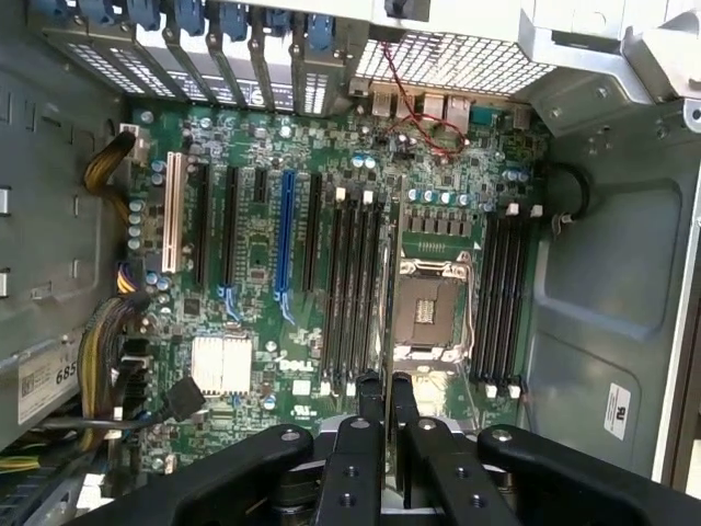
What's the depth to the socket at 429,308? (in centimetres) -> 34.9 centimetres
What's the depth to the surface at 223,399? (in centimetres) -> 33.8 centimetres
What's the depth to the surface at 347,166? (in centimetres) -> 33.1 centimetres
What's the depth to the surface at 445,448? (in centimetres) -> 9.8 centimetres
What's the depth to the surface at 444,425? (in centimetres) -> 11.3 centimetres
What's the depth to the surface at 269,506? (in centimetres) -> 9.7 centimetres
